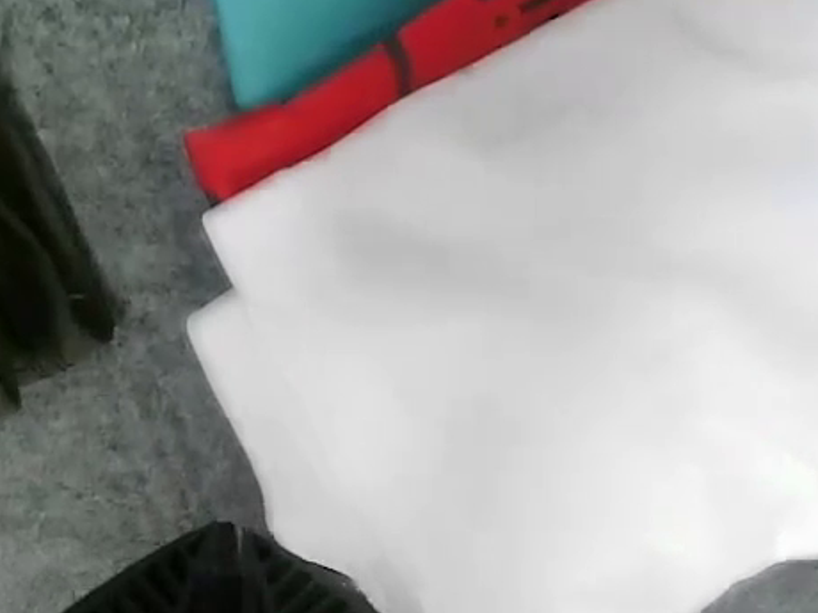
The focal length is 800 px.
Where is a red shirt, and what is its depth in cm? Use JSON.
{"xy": [328, 116], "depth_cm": 16.3}
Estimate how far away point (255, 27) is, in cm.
17.1
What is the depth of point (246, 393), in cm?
17.6
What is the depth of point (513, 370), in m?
0.162
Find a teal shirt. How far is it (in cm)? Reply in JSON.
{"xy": [310, 27], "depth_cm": 17.0}
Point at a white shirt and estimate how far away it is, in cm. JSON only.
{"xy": [541, 347], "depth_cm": 16.1}
